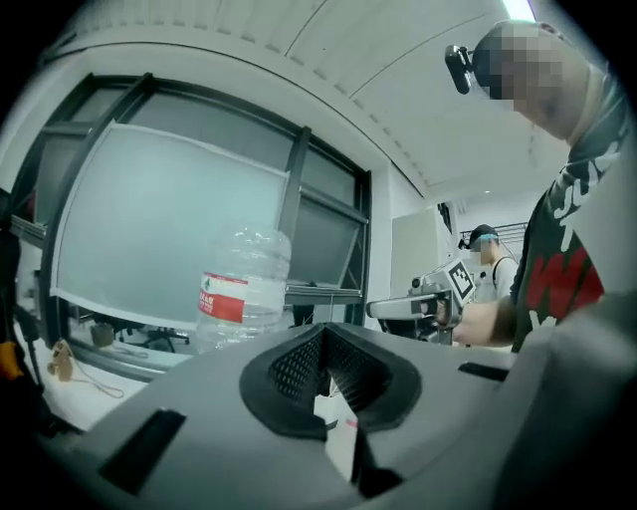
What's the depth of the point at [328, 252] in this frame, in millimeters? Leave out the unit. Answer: 1414
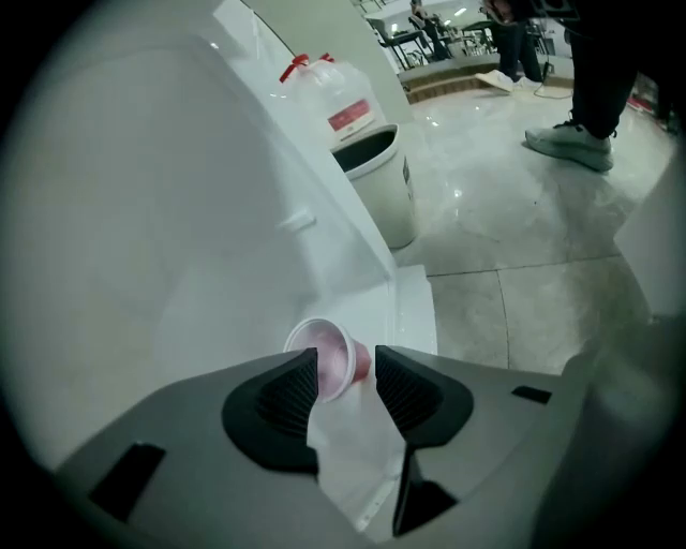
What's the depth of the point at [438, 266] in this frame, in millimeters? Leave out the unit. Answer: 290
